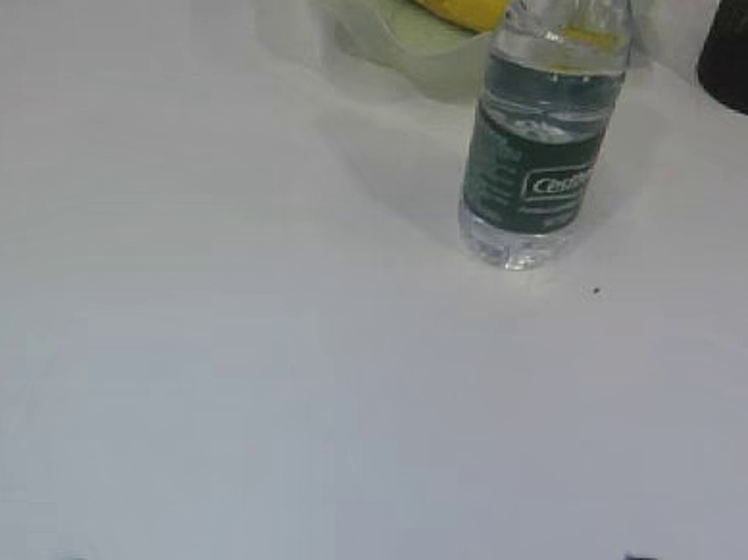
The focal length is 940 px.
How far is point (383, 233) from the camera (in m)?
0.49
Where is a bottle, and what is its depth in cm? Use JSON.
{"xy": [558, 52], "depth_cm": 38.9}
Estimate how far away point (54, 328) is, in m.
0.44
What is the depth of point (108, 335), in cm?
44.0
